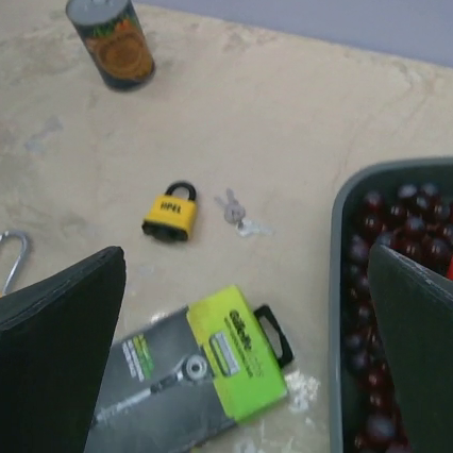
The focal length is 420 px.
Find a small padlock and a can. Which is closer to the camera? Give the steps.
Small padlock: pixel (170, 219), depth ~ 41.7 cm
Can: pixel (99, 11), depth ~ 46.6 cm
Depths: 41.7 < 46.6
Closer to the camera: small padlock
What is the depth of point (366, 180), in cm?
38.0
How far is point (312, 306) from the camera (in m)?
0.390
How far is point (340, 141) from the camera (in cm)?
47.6
